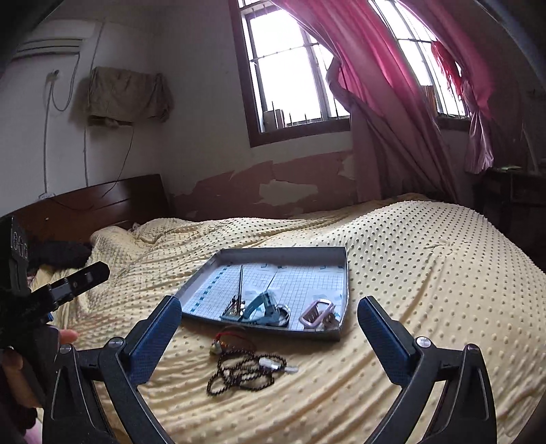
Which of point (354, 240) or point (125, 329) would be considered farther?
point (354, 240)

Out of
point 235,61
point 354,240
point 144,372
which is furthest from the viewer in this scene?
point 235,61

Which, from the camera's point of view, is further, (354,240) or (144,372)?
(354,240)

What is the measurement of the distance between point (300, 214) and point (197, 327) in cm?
103.2

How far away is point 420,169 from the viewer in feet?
2.792

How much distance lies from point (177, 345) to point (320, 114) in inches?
54.20

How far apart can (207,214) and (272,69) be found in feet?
3.915

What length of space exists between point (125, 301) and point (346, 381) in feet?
1.675

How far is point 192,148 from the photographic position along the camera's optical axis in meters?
1.416

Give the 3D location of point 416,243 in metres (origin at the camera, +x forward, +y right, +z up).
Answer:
(0.404, 0.345, -0.013)

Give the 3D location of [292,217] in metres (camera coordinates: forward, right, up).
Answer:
(1.292, 0.145, 0.130)

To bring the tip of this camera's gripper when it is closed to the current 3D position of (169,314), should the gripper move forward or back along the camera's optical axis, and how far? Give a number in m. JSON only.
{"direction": "back", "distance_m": 0.036}

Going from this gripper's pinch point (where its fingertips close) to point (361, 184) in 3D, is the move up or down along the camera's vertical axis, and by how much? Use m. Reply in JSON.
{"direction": "up", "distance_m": 0.324}

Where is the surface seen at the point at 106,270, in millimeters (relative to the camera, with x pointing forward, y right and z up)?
(149, -150, -30)

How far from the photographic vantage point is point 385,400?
0.510 ft

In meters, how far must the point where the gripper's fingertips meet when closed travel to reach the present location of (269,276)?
0.355

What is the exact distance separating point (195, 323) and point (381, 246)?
0.442m

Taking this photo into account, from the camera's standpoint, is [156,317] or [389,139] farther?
[389,139]

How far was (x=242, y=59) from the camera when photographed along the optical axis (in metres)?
1.062

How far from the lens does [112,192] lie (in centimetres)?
112.9

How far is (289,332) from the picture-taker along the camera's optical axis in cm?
29.1

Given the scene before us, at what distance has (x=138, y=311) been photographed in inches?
15.45

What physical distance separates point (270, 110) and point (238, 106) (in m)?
0.221

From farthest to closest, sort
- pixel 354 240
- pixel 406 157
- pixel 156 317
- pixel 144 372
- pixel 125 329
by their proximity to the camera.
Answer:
1. pixel 406 157
2. pixel 354 240
3. pixel 125 329
4. pixel 156 317
5. pixel 144 372

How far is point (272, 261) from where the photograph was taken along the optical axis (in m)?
0.533

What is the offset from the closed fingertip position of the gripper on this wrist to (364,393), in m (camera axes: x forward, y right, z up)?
(0.044, 0.108, -0.142)

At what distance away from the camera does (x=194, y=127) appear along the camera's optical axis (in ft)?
4.446
